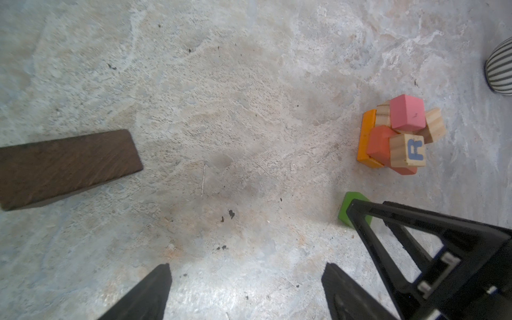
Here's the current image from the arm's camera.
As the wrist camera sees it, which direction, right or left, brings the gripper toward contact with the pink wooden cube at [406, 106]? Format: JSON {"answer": "right"}
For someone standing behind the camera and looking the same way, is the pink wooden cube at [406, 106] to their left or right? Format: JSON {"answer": "right"}
